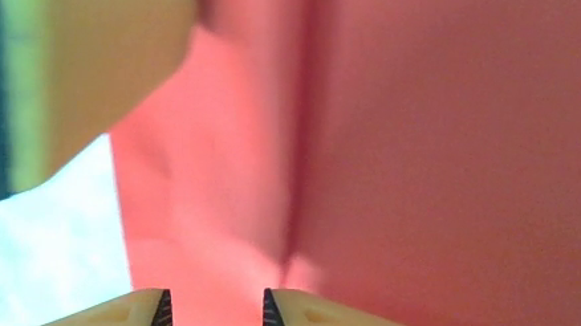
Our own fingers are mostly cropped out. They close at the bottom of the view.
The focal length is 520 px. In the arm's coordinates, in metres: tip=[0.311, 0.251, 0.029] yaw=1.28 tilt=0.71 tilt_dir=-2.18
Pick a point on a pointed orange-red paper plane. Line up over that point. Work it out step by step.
Pointed orange-red paper plane: at (454, 58)
Spot straight below the gripper: (274, 271)
Gap right in the picture ~ 0.030 m
Gap up in the picture ~ 0.047 m
Picture right, in the arm's axes = (cos(yaw), sin(yaw)) = (cos(1.28), sin(1.28)) = (0.287, 0.958)
Picture up, in the arm's axes = (-sin(yaw), cos(yaw)) = (-0.958, 0.287)
Move = gap right * picture right + gap up * picture up = 0.030 * (0.287, 0.958) + 0.047 * (-0.958, 0.287) = (-0.036, 0.042) m
New position = tip + move = (0.311, 0.251) + (-0.036, 0.042) = (0.275, 0.293) m
Distance to move = sqrt((-0.036)**2 + 0.042**2) = 0.055 m
Lined up to begin with (within 0.02 m)? 0.055 >= 0.02, so no
